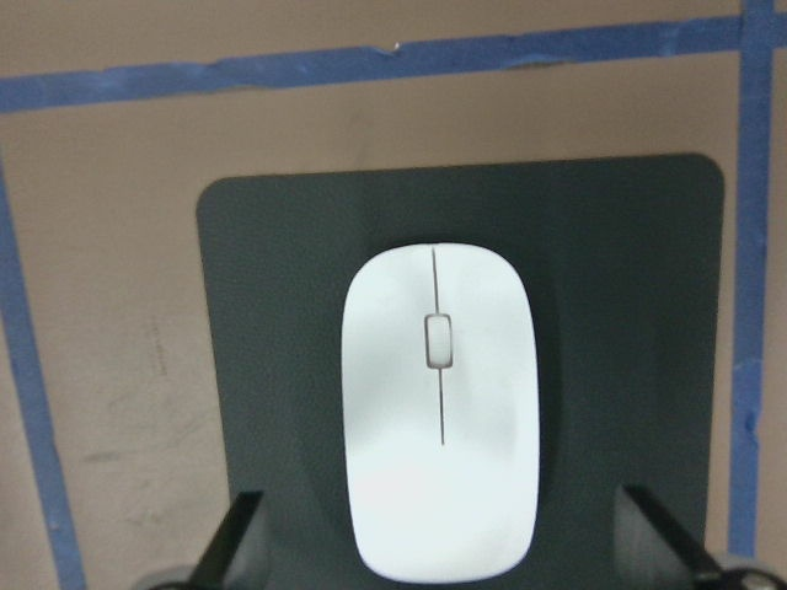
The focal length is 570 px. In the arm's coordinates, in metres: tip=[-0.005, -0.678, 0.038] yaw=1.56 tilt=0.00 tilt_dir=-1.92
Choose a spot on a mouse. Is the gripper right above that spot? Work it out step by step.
Mouse: pixel (440, 369)
Where the gripper would land: (435, 479)
Gap right in the image ≈ 0.003 m
Gap up in the image ≈ 0.035 m
Image right, in the arm's axes = (cos(yaw), sin(yaw)) = (cos(1.56), sin(1.56)) = (0.011, 1.000)
Image up, in the arm's axes = (-sin(yaw), cos(yaw)) = (-1.000, 0.011)
Move = gap right × image right + gap up × image up = 0.003 × (0.011, 1.000) + 0.035 × (-1.000, 0.011) = (-0.035, 0.003) m
Goal = tip + move = (-0.005, -0.678) + (-0.035, 0.003) = (-0.040, -0.675) m
Length of the move = √((-0.035)² + 0.003²) = 0.035 m
Lined up (within 0.02 m)? 0.035 ≥ 0.02, so no
